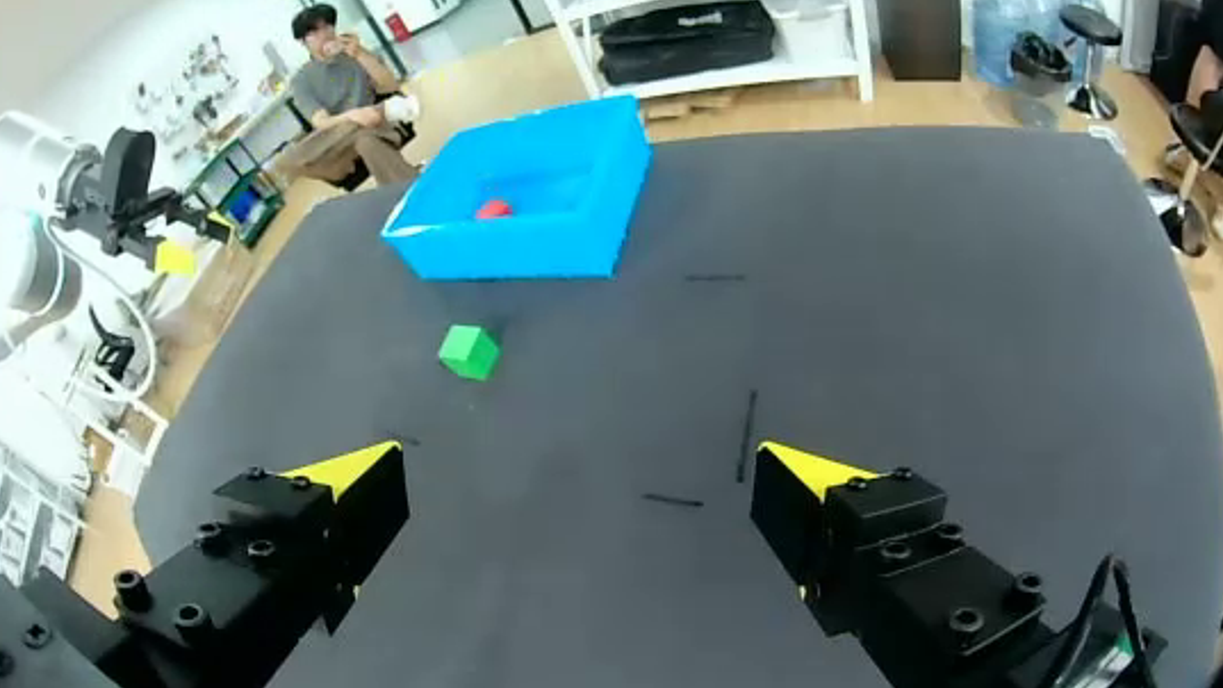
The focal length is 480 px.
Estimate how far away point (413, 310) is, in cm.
46.0
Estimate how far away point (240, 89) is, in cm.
326.2
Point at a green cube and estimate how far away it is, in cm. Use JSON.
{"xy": [468, 351], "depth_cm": 35.0}
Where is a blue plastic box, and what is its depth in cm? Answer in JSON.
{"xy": [565, 233], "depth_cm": 35.1}
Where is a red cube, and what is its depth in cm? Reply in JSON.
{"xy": [490, 206], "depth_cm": 45.9}
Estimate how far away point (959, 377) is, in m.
0.22
